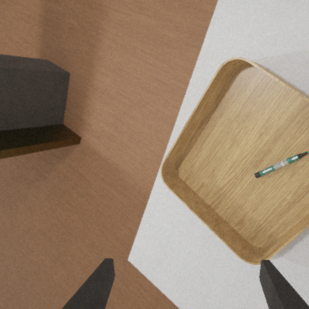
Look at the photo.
Relative to the jaws, the side-to-side position of the pen at x=280, y=164 is 5.8 inches to the right.
The approach-axis offset between the TCP and the pen at x=280, y=164 is 9.5 inches.
